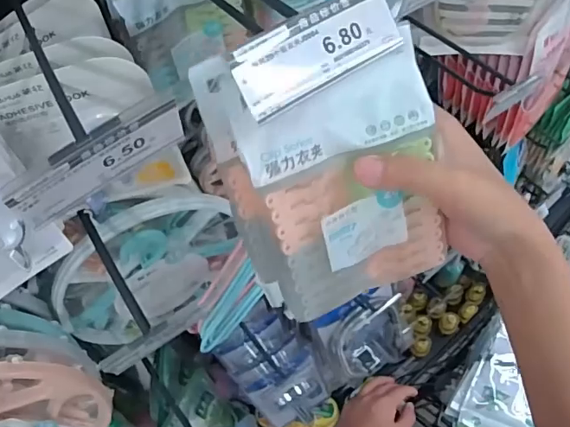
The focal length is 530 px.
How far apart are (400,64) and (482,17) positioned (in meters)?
0.400

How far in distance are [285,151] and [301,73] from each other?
0.044m

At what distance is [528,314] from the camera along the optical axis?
34.0 cm

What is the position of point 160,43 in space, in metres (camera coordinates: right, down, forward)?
(-0.119, -0.157, 0.471)

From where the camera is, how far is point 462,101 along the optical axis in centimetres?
90.2

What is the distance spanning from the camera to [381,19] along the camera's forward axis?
28.3cm

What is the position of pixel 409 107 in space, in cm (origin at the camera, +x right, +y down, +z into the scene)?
(7.3, -6.2, 30.1)

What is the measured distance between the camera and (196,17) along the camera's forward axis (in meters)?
0.477

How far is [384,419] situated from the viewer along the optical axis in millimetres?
641

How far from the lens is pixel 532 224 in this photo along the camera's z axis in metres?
0.328

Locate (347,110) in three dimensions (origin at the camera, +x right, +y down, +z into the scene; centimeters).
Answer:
(3.5, -5.9, 29.7)

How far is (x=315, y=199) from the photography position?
1.047ft

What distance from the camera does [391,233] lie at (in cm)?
34.0

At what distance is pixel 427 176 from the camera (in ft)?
0.997
